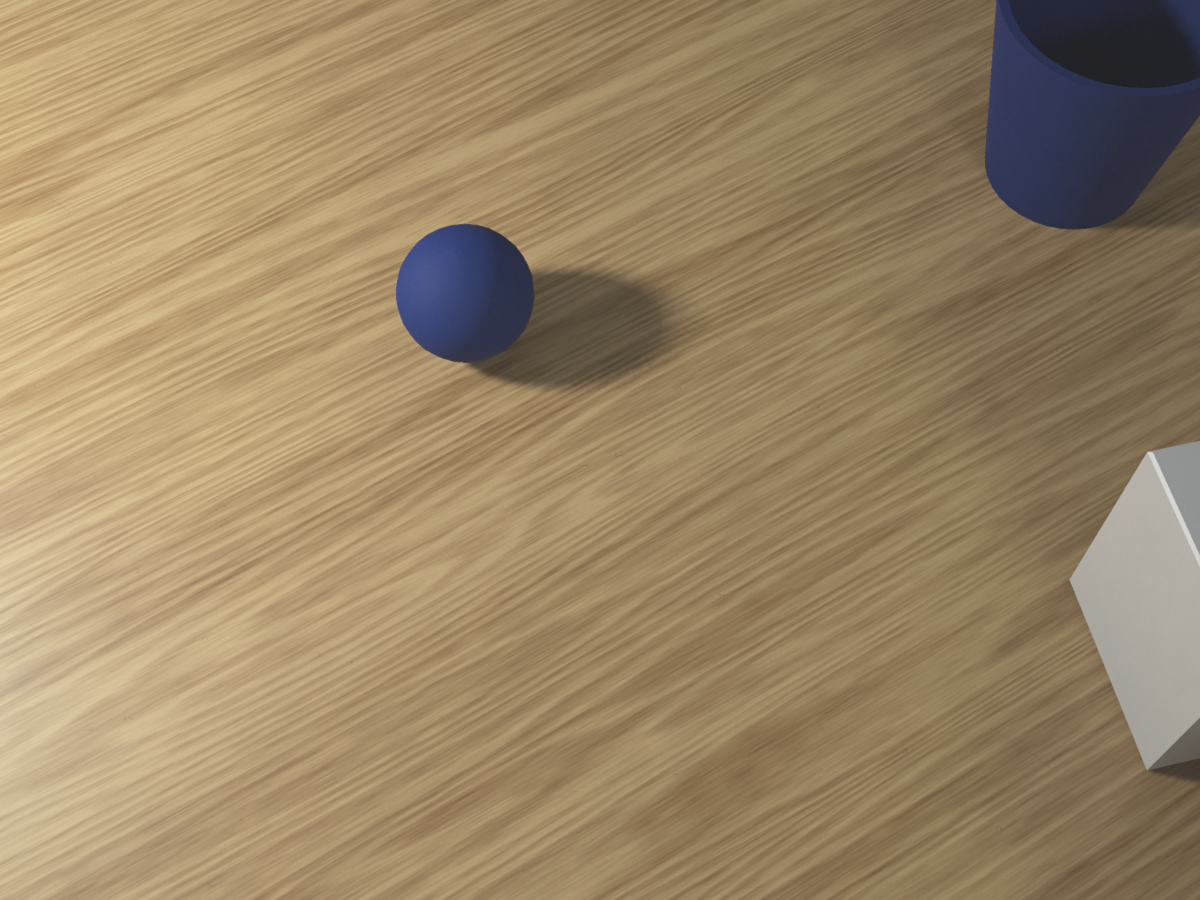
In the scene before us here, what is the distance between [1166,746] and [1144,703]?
0.043ft

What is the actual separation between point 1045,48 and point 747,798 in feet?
0.875

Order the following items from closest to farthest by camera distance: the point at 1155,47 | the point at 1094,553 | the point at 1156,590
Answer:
the point at 1156,590
the point at 1094,553
the point at 1155,47

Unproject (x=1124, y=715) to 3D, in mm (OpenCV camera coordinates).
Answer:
(146, 74, 417)

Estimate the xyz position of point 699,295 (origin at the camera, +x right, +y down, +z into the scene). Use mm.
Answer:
(32, -50, 488)

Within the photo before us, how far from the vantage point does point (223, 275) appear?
49.7 centimetres

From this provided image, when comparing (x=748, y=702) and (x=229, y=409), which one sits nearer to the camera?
(x=748, y=702)

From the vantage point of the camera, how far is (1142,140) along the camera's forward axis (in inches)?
17.59

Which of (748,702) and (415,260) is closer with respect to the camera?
(748,702)

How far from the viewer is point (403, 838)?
40.6 centimetres

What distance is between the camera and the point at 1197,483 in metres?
0.363

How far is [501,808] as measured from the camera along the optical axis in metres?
0.409

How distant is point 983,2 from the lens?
1.795 ft

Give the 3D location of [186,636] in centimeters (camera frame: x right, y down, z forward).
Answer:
(-12.0, 5.4, 43.6)

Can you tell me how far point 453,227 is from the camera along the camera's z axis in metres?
0.456

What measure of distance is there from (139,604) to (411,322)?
0.116 m

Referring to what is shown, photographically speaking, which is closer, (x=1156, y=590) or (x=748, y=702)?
(x=1156, y=590)

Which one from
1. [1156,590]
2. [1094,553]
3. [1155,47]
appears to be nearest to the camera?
[1156,590]

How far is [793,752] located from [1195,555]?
0.121 metres

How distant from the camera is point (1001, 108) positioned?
469mm

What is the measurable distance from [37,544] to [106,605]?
0.103 ft

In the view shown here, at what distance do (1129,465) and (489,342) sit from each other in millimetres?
197

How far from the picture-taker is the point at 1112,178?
1.532ft
